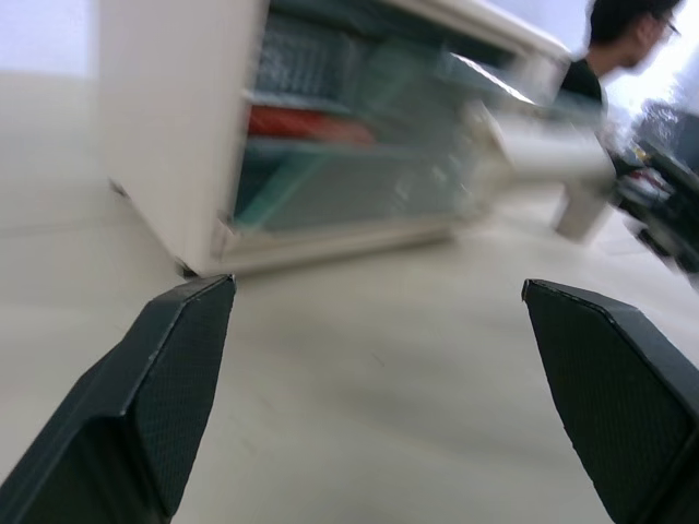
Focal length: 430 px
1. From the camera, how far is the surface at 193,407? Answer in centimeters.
approx. 7.6 cm
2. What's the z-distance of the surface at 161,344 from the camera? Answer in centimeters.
approx. 6.5 cm
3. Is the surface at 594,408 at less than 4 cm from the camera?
nope
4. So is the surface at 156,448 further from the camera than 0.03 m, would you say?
yep
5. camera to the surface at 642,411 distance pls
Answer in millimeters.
approx. 64 mm
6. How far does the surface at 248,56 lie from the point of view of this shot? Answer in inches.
approx. 7.6 in
